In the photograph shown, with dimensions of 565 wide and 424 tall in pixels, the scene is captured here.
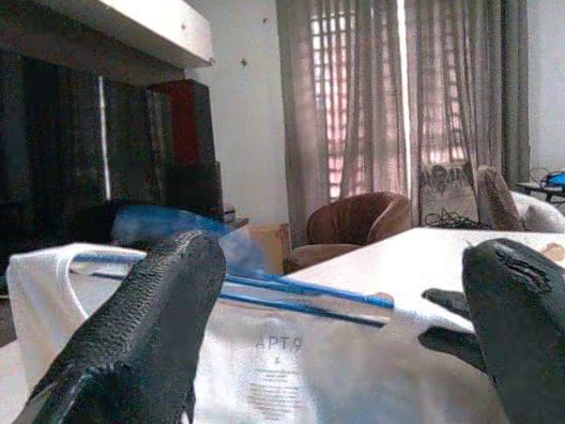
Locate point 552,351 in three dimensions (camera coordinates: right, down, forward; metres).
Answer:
(0.042, 0.022, 0.066)

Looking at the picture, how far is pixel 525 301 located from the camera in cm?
7.4

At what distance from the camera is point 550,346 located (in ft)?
0.218

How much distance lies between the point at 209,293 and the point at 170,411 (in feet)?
0.093

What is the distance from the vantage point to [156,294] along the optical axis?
0.071m

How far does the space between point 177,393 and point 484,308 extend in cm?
6.0

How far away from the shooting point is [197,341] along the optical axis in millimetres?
84

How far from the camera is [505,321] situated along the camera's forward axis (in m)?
0.078

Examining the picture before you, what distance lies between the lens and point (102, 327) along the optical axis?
0.065m

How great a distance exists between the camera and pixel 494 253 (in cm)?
8.7

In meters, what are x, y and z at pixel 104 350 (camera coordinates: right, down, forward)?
(-0.025, 0.019, 0.061)

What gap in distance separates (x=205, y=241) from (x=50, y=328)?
0.551 feet

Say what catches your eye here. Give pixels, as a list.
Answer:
- hanger bar (277, 293)

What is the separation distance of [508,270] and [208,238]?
62 mm

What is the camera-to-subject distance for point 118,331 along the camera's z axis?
6.4 centimetres

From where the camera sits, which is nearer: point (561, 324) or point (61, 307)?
point (561, 324)
